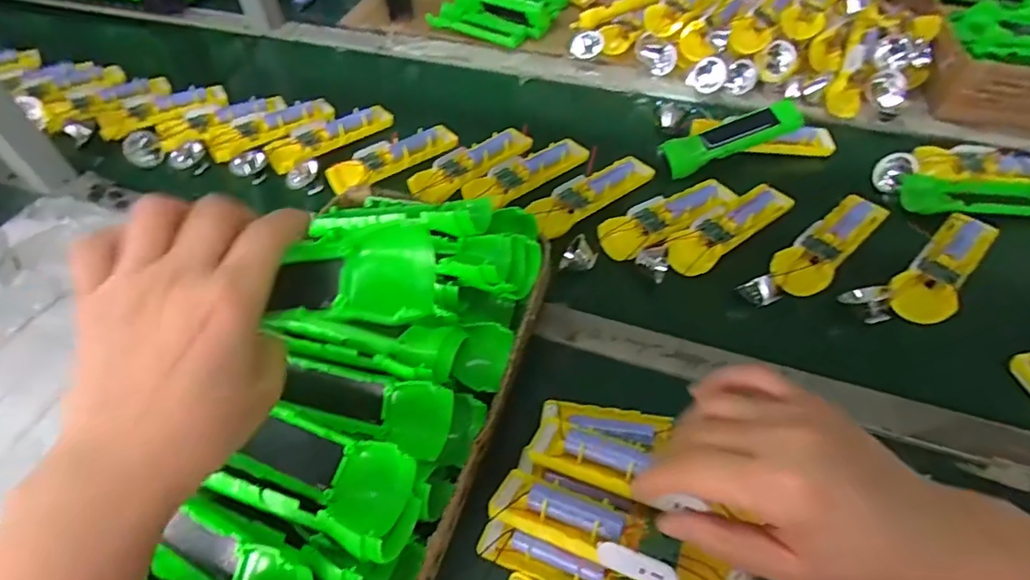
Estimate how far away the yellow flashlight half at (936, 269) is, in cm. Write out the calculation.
Edge pixels: (968, 215), (910, 323)
Physical size ≈ 11.6 cm
Size in pixels = √((968 − 910)² + (323 − 215)²) = 123 px
Focal length ≈ 540 px
Distance = focal length × physical size / size in pixels = 540 × 11.6 / 123 = 50.9 cm
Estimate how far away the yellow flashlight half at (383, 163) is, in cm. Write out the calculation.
Edge pixels: (328, 184), (451, 130)
Physical size ≈ 16.5 cm
Size in pixels = √((451 − 328)² + (184 − 130)²) = 134 px
Distance = focal length × physical size / size in pixels = 540 × 16.5 / 134 = 66.5 cm
